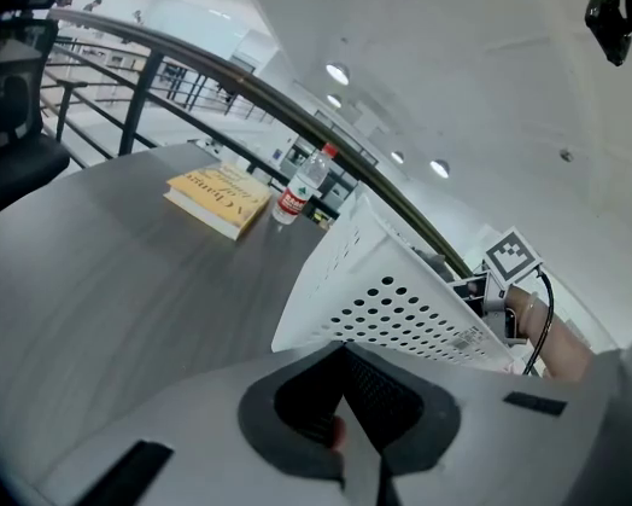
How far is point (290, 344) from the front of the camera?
0.202 metres

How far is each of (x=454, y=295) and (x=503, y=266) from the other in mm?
153

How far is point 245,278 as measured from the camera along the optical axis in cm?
28.8

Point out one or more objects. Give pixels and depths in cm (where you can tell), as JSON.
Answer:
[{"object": "yellow book", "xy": [214, 193], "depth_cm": 33.8}, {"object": "white perforated basket", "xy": [401, 297], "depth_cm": 13.4}, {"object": "red-capped water bottle", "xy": [302, 188]}]

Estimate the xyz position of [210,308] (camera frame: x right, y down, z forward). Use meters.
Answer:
(-0.137, 0.071, 0.219)

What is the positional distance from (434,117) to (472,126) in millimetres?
959

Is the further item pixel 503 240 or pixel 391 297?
pixel 503 240

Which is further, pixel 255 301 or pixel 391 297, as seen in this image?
pixel 255 301

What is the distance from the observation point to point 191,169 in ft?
1.266

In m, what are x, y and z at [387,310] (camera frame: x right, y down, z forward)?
(0.060, 0.050, 0.144)

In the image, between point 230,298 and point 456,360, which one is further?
point 230,298

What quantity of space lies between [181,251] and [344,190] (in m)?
7.648

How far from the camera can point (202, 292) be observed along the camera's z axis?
22.6 cm

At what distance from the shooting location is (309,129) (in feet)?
1.731

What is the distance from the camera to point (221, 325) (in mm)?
212

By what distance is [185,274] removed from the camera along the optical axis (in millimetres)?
226

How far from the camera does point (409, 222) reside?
0.711 m

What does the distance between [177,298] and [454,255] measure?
41.59 inches
